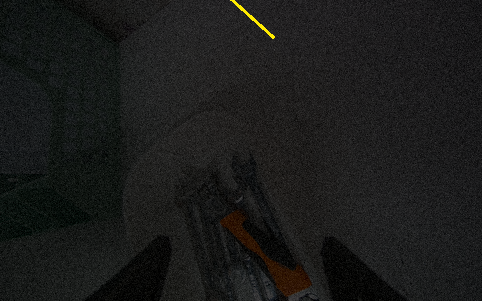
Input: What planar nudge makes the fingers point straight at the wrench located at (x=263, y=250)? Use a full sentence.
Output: Relative to where the gripper currently aims, the wrench located at (x=263, y=250) lies 2.1 cm right and 6.7 cm down.
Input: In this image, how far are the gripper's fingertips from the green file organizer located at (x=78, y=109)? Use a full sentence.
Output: The green file organizer located at (x=78, y=109) lies roughly 32.1 cm from the fingertips.
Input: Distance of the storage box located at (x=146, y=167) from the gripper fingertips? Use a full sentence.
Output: The Euclidean distance from the gripper fingertips to the storage box located at (x=146, y=167) is 15.9 cm.
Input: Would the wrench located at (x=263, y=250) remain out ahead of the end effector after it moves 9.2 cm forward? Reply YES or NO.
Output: NO.
